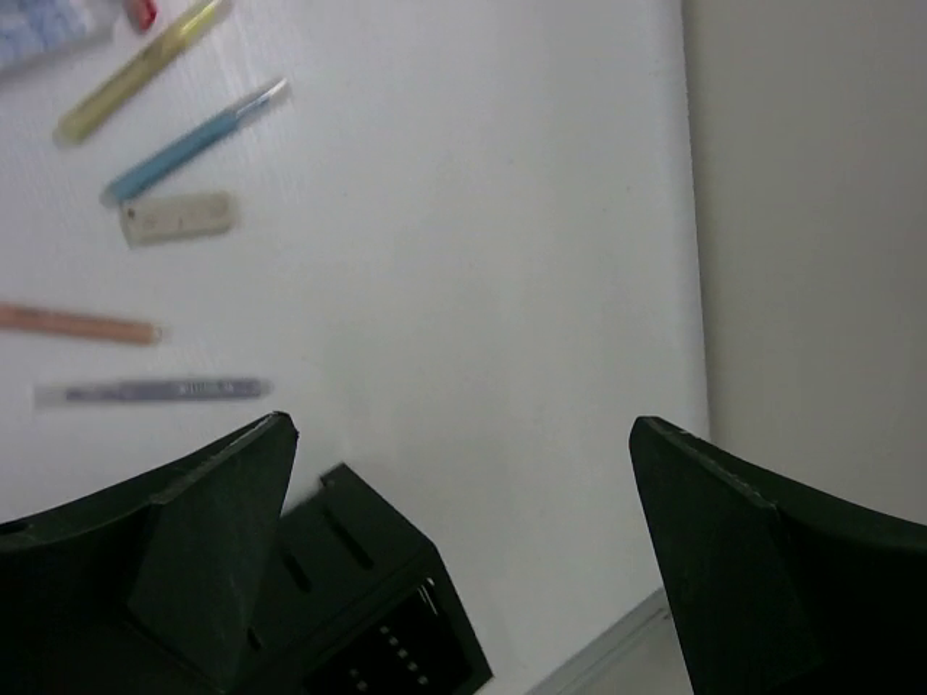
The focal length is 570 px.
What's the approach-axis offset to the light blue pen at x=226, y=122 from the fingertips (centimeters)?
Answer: About 22.3 cm along the axis.
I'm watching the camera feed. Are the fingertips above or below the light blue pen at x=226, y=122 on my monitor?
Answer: The fingertips appear below the light blue pen at x=226, y=122 in the shot.
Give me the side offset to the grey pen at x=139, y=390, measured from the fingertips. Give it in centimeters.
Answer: Something like 18.2 cm to the left.
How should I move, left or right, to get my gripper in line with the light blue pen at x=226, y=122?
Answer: Left, judging by the image.
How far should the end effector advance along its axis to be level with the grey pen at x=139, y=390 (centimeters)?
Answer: Looks like 10.9 cm.
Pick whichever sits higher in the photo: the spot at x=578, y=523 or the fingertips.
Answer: In the photo, the fingertips appear higher than the spot at x=578, y=523.
